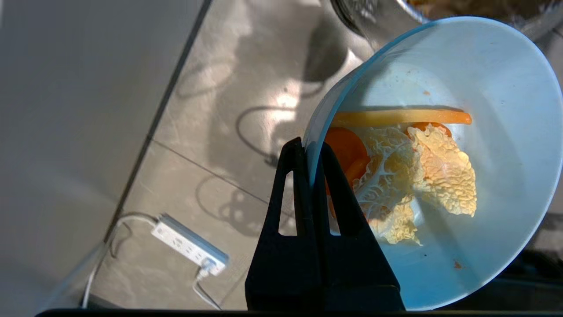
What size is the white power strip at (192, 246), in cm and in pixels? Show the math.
Physical size ≈ 20.8 cm
Edge pixels: (157, 223), (224, 267)
Size in pixels = √((224 − 157)² + (267 − 223)²) = 80 px
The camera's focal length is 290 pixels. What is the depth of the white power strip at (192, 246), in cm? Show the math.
Distance from the camera = focal length × physical size / size in pixels = 290 × 20.8 / 80 = 75.4 cm
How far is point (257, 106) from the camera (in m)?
0.61
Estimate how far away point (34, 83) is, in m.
0.21
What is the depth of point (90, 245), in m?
0.59
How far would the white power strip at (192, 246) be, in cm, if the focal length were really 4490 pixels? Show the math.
Distance from the camera = focal length × physical size / size in pixels = 4490 × 20.8 / 80 = 1167.4 cm
